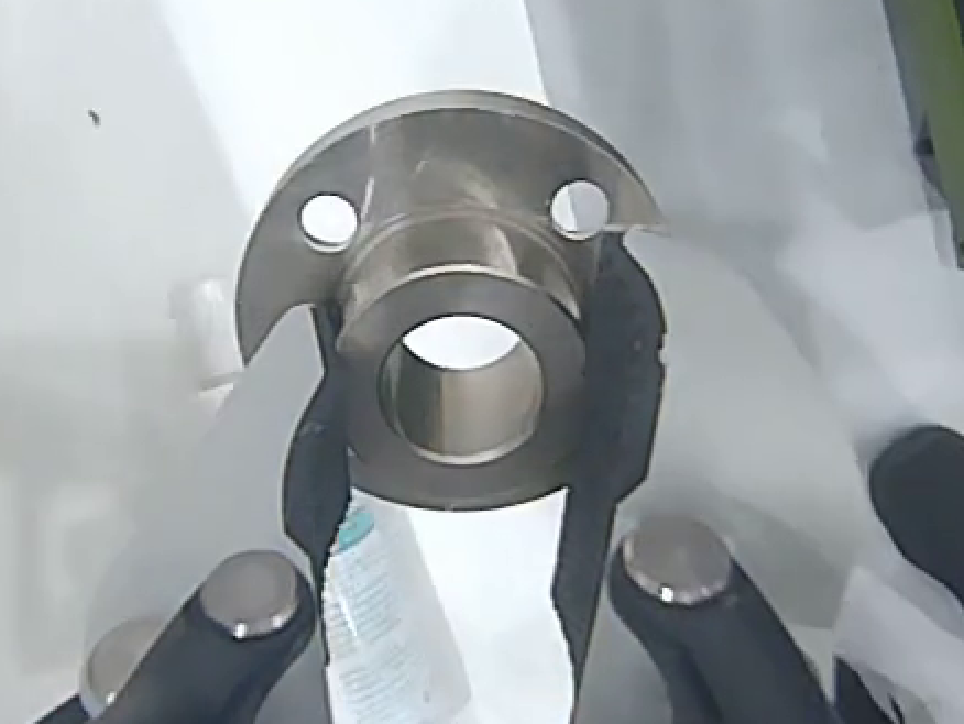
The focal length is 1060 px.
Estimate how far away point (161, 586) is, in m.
0.091
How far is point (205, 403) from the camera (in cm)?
28.5
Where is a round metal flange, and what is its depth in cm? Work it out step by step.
Position in the image: (461, 205)
Edge pixels: (363, 488), (498, 95)
Apparent size = √((498 - 363)² + (488 - 95)²) = 416 px
Physical size ≈ 5.1 cm
Depth = focal length × physical size / apparent size = 1060 × 5.1 / 416 = 13.0 cm
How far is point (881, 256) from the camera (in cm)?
87.5
